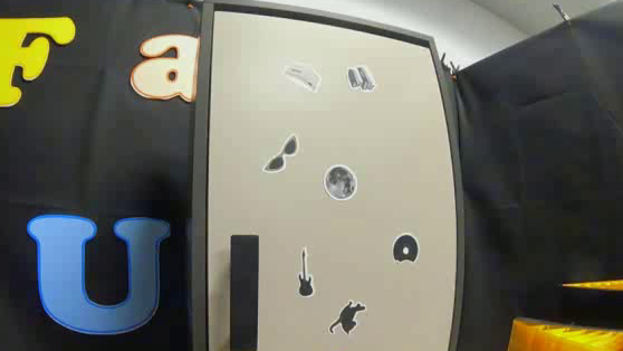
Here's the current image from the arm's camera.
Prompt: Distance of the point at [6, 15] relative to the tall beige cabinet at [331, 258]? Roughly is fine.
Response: Approximately 112 cm

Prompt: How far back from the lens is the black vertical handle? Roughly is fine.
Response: Approximately 35 cm

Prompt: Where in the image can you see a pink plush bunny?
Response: Pink plush bunny not visible

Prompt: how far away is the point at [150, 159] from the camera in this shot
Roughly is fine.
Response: Approximately 79 cm

